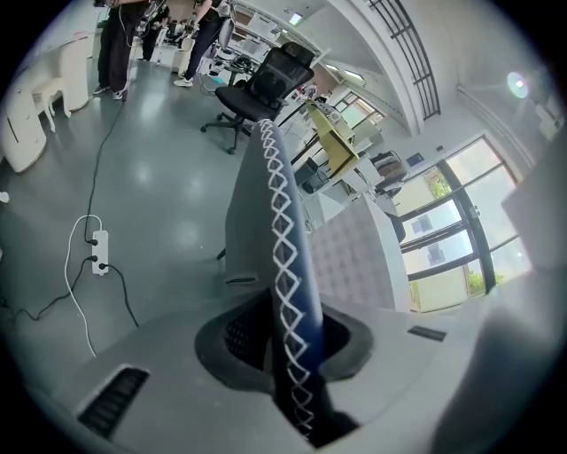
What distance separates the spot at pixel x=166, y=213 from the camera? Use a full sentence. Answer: The spot at pixel x=166, y=213 is at a depth of 26 inches.
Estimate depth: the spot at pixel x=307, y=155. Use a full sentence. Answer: In camera coordinates, the spot at pixel x=307, y=155 has a depth of 93 inches.
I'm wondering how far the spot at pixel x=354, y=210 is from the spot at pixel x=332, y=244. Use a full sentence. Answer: The actual distance between the spot at pixel x=332, y=244 and the spot at pixel x=354, y=210 is close to 8 inches.
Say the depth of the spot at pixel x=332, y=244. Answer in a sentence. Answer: The camera's distance to the spot at pixel x=332, y=244 comes out to 26 inches.
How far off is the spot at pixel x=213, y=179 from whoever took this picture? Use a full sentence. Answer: The distance from the camera to the spot at pixel x=213, y=179 is 38 inches.
